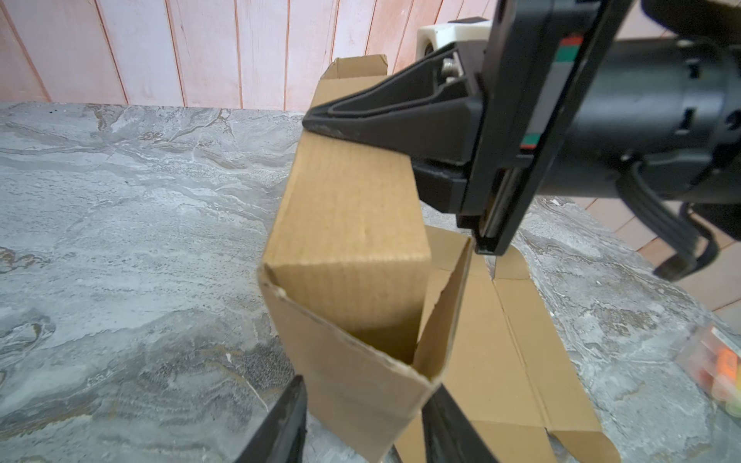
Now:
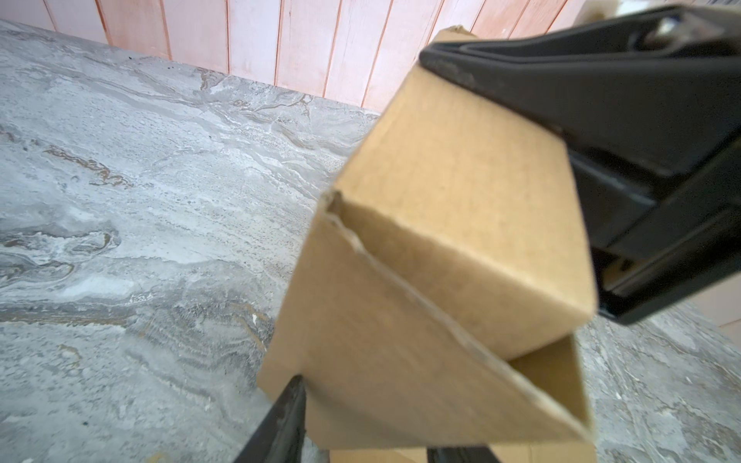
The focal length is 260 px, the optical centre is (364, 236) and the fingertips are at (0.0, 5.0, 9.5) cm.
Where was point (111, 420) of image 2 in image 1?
out of view
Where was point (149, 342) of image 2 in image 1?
[123, 419]
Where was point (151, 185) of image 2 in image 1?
[72, 255]
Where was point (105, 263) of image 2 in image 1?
[45, 356]
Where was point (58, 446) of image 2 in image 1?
out of view
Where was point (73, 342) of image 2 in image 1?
[35, 449]
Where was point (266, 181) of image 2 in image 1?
[204, 215]
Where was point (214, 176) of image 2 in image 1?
[144, 224]
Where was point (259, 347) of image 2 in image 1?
[241, 382]
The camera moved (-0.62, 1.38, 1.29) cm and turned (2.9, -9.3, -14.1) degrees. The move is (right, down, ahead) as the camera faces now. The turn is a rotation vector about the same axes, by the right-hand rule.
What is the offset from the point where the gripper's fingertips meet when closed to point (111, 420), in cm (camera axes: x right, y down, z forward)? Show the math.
Same point in image 1: out of view, so can't triangulate
Depth ≈ 13.4 cm
Right of the camera ≈ -13.1 cm
Down from the camera ≈ 8.9 cm
Offset = (right, down, depth) − fingertips = (-13.1, 8.9, 13.4) − (0.0, 5.0, 9.5) = (-13.1, 3.9, 3.9) cm
Between the fingers? no
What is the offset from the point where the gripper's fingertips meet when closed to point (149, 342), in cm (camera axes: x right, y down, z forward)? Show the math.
Same point in image 1: (123, 419)
Lens distortion: small, but non-square pixels can throw off triangulation
Depth ≈ 15.9 cm
Right of the camera ≈ -13.1 cm
Down from the camera ≈ 6.1 cm
Offset = (right, down, depth) − fingertips = (-13.1, 6.1, 15.9) − (0.0, 5.0, 9.5) = (-13.1, 1.1, 6.4) cm
Between the fingers? no
